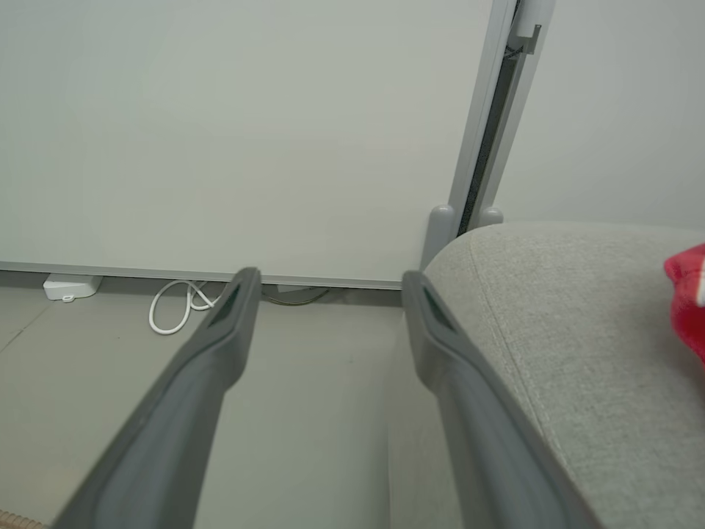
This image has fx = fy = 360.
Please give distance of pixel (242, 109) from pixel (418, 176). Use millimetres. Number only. 285
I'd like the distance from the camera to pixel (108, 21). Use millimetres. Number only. 444
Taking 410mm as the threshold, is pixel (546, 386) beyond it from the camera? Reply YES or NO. NO.
